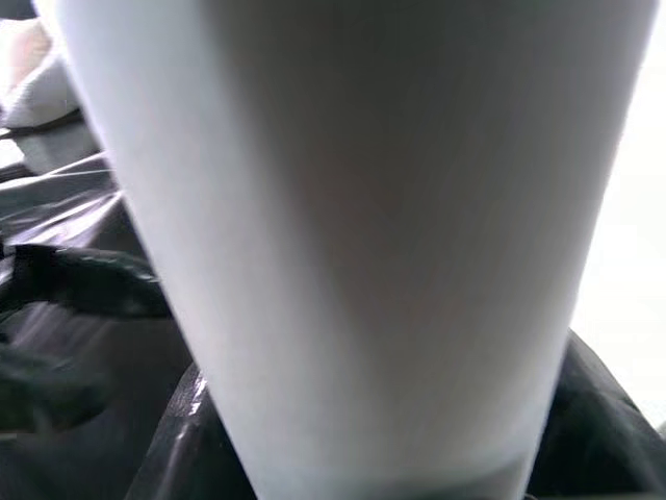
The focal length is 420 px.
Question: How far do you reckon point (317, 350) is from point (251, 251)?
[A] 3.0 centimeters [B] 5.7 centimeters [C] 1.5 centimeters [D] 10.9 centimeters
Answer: [C] 1.5 centimeters

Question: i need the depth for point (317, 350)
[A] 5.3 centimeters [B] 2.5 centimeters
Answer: [A] 5.3 centimeters

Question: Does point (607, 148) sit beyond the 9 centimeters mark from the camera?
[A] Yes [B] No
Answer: [B] No

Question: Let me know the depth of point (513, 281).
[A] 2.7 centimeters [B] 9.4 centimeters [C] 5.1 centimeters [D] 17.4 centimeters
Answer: [C] 5.1 centimeters

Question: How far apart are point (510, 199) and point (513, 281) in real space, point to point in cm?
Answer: 1.1 centimeters.

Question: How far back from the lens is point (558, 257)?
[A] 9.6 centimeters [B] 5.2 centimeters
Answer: [B] 5.2 centimeters

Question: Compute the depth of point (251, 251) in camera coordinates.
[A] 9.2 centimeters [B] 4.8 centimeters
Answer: [B] 4.8 centimeters

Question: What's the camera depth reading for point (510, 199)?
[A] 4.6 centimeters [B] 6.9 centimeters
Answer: [A] 4.6 centimeters

